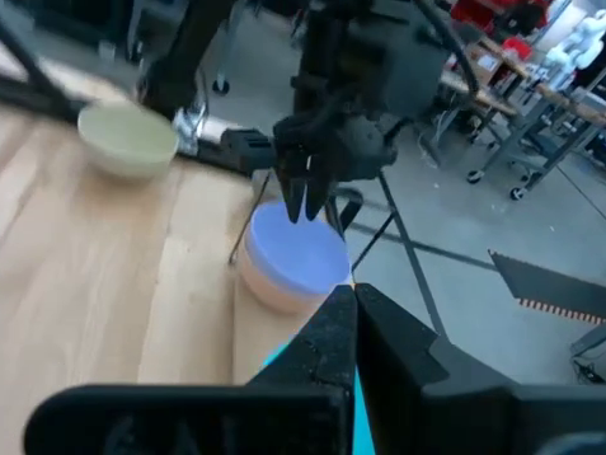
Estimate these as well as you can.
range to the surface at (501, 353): 2.14 m
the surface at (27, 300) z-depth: 0.47 m
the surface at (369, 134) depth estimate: 0.36 m
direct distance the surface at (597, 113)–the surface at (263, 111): 2.78 m
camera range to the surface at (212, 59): 3.31 m
